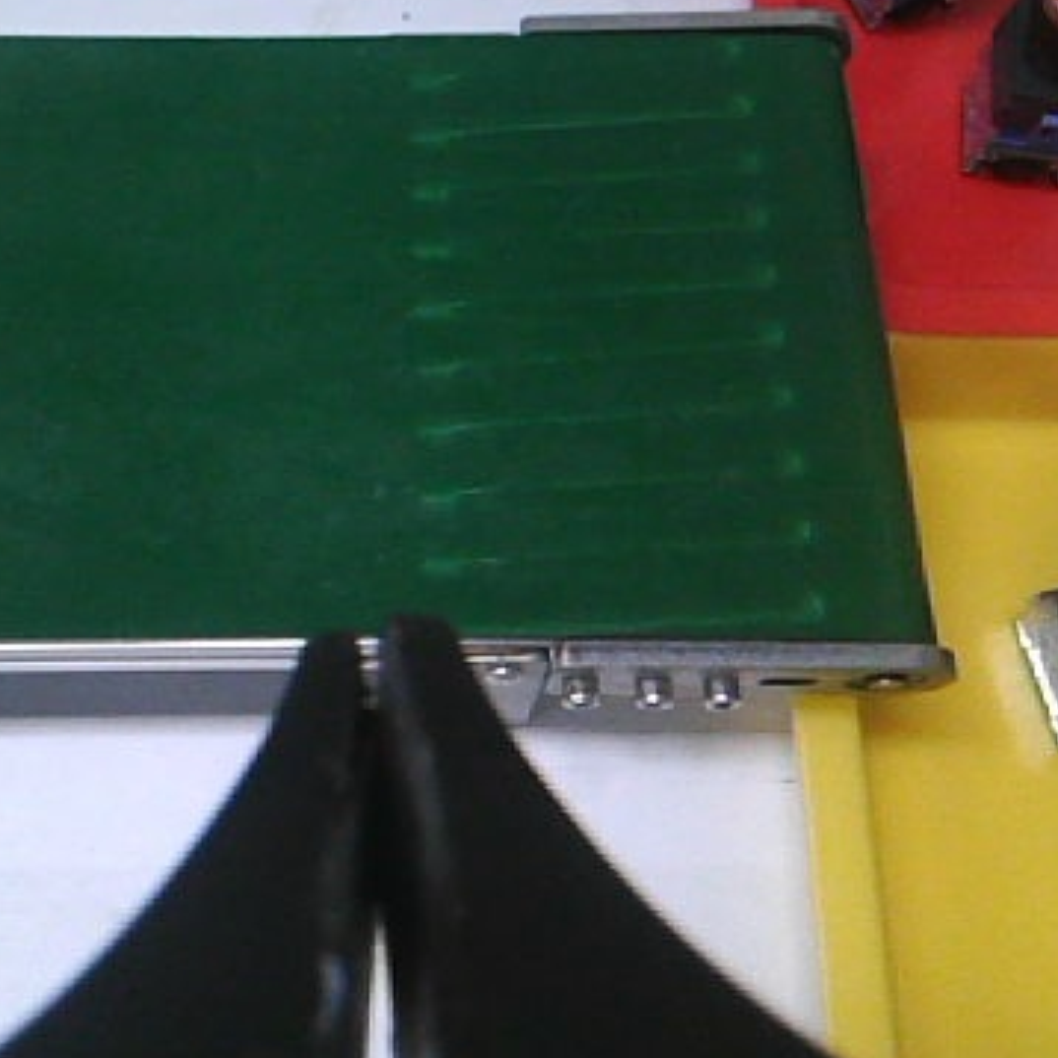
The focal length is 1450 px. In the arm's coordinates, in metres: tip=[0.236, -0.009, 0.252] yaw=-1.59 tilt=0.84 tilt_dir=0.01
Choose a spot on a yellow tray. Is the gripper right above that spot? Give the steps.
Yellow tray: pixel (1044, 917)
Spot straight below the gripper: (435, 981)
Gap right in the picture ≈ 0.137 m
Gap up in the picture ≈ 0.013 m
Picture right, in the arm's axes = (cos(yaw), sin(yaw)) = (cos(-1.59), sin(-1.59)) = (-0.019, -1.000)
Picture up, in the arm's axes = (-sin(yaw), cos(yaw)) = (1.000, -0.019)
Move = gap right × picture right + gap up × picture up = 0.137 × (-0.019, -1.000) + 0.013 × (1.000, -0.019) = (0.010, -0.137) m
New position = tip + move = (0.236, -0.009) + (0.010, -0.137) = (0.246, -0.146) m
Length of the move = √(0.010² + (-0.137)²) = 0.137 m
Lined up (within 0.02 m)? 0.137 ≥ 0.02, so no
